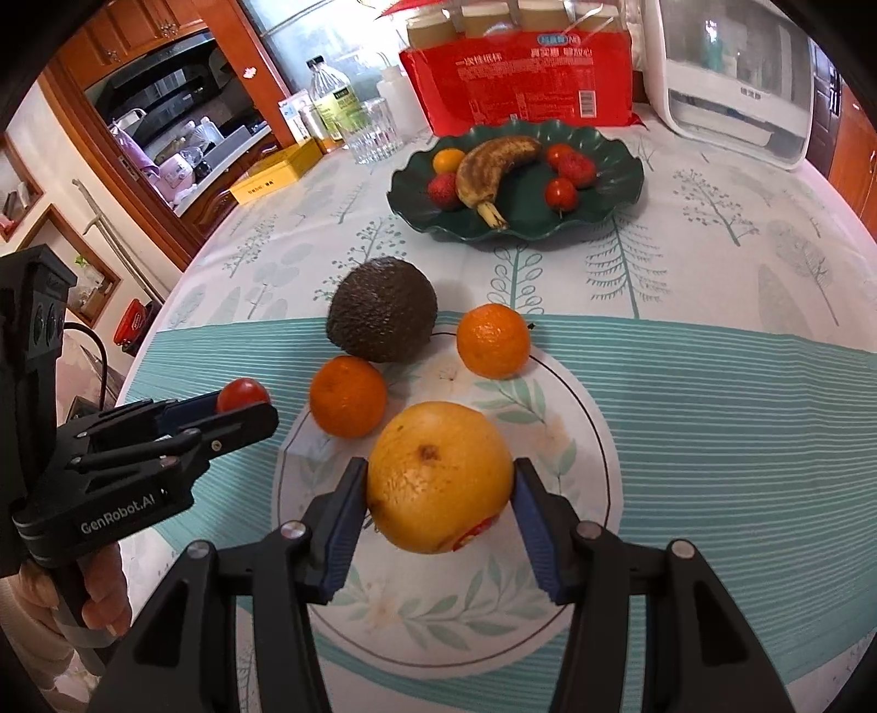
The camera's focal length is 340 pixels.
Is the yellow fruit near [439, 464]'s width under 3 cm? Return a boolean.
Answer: false
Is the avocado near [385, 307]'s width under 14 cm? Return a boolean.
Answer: true
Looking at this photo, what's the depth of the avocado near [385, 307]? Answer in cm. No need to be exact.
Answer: approximately 17 cm
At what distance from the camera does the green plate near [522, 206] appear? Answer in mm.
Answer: approximately 248 mm
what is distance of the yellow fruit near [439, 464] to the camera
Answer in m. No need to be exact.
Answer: approximately 0.10 m
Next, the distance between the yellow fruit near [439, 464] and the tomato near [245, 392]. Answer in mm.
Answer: approximately 118 mm
